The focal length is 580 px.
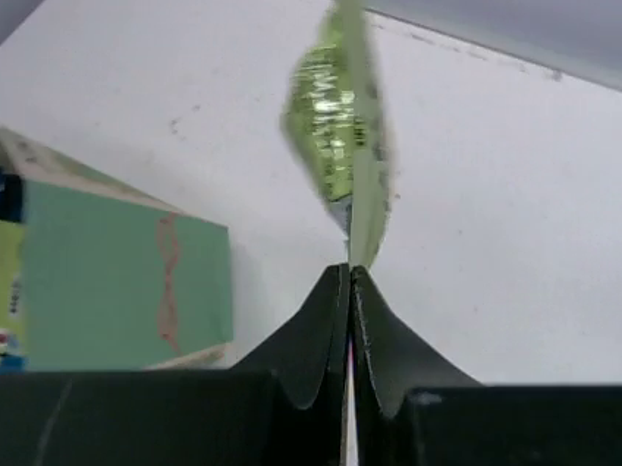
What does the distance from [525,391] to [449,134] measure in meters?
0.573

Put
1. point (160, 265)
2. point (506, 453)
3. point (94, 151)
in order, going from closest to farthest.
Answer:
point (506, 453)
point (160, 265)
point (94, 151)

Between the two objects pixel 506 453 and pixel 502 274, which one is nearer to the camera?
pixel 506 453

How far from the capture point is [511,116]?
0.575 meters

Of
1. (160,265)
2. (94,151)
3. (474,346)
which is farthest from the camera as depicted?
(94,151)

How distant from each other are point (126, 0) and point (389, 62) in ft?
1.208

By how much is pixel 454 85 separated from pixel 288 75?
0.187 m

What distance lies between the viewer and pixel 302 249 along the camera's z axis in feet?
1.830

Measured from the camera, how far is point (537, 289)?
498 mm

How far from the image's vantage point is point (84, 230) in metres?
0.353

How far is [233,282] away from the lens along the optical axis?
55.8 centimetres

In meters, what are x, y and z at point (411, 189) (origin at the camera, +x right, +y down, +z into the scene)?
(0.099, -0.043, 0.562)

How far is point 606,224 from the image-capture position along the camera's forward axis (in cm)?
50.9

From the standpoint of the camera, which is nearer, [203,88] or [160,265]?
[160,265]

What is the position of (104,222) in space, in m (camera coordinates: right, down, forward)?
(-0.128, -0.007, 0.370)

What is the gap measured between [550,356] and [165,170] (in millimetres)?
423

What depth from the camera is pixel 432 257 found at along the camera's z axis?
530 millimetres

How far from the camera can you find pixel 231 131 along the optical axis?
0.632 meters

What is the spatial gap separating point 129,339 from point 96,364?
3.3 centimetres

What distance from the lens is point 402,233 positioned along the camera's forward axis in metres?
0.544

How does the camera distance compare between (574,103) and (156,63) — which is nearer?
(574,103)

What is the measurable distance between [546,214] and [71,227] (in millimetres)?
402

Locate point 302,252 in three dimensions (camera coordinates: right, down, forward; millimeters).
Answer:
(-7, 18, 556)
